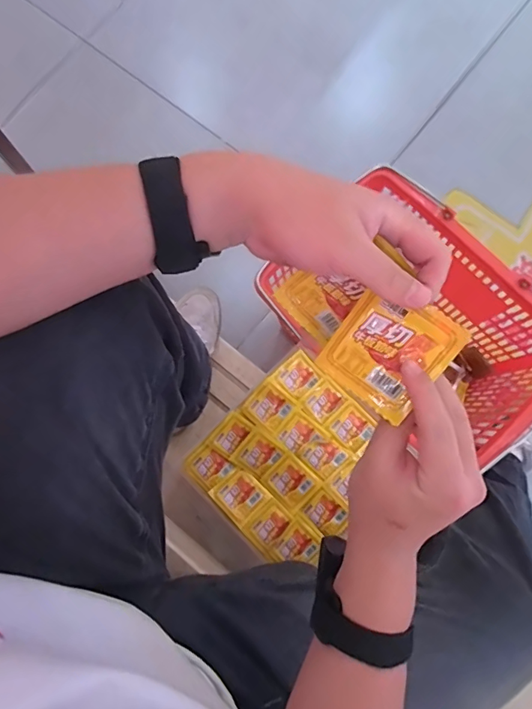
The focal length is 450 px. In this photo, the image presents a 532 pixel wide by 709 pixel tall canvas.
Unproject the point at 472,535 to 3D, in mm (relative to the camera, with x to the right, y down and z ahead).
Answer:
(284, 250, 623)

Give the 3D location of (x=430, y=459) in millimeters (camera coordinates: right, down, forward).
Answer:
(94, 61, 261)

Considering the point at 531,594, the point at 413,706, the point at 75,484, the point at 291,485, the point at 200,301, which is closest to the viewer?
the point at 75,484

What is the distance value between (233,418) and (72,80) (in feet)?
3.210

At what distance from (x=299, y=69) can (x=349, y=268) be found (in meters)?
1.079

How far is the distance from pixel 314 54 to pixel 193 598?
121.2 centimetres

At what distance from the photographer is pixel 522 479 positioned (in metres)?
0.793

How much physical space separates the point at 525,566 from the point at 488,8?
1327 mm

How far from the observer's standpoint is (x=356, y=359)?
0.965ft

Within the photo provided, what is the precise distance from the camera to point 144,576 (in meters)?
0.423

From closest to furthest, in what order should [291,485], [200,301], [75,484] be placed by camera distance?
[75,484], [291,485], [200,301]

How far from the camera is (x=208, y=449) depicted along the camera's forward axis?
26.80 inches

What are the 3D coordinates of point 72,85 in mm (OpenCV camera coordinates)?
(-477, -659, 1115)

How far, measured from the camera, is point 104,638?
0.324m

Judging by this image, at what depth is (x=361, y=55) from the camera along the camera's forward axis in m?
1.129

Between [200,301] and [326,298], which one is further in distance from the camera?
[200,301]

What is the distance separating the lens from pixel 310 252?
0.876ft

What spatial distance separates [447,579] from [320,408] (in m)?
0.281

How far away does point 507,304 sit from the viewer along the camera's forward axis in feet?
2.576

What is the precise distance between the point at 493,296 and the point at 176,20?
1.043 metres

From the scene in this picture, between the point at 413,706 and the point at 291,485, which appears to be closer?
the point at 413,706

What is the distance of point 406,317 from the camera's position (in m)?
0.282
